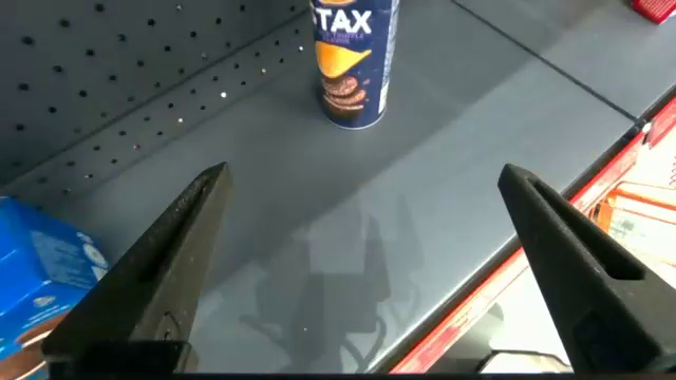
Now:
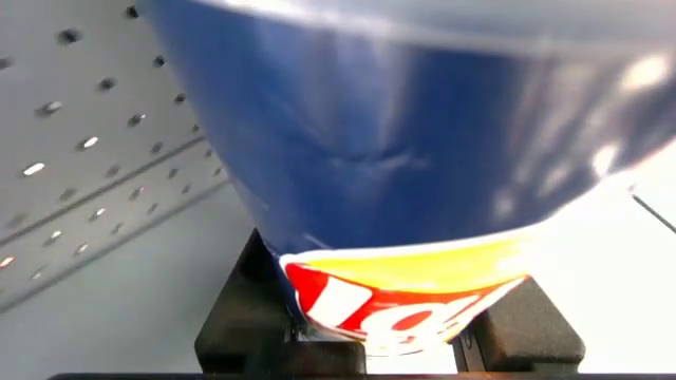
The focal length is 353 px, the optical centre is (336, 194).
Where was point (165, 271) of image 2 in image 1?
[254, 119]
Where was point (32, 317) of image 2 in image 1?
[181, 144]
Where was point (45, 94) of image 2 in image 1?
out of view
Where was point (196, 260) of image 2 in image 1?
[272, 112]
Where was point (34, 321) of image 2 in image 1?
[183, 146]
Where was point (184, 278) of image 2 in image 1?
[266, 122]
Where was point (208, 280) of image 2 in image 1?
[280, 122]
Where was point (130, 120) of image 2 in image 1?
[235, 13]
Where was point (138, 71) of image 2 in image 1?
out of view
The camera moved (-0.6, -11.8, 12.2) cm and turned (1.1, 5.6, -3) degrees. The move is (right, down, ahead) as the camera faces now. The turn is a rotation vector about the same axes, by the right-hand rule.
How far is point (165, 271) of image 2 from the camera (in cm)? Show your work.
Same point in image 1: (254, 119)
Lens distortion: small
Corrected for the turn = (254, 119) rotated by (-1.1, -5.6, 3) degrees = (221, 119)
Disparity in y = 119 - 271 = -152 px
Pixels from centre = 119 - 194 = -75 px
Depth = (focal length × move down - pixels from centre × move ahead) / disparity = (353 × (-11.8) - (-75) × 12.2) / (-152) = (-4165.4 - (-915)) / (-152) = -3250.4 / (-152) = 21.4 cm
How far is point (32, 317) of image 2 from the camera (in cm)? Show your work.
Same point in image 1: (181, 144)
Lens distortion: small
Corrected for the turn = (181, 144) rotated by (-1.1, -5.6, 3) degrees = (141, 139)
Disparity in y = 139 - 317 = -178 px
Pixels from centre = 139 - 194 = -55 px
Depth = (focal length × move down - pixels from centre × move ahead) / disparity = (353 × (-11.8) - (-55) × 12.2) / (-178) = (-4165.4 - (-671)) / (-178) = -3494.4 / (-178) = 19.6 cm
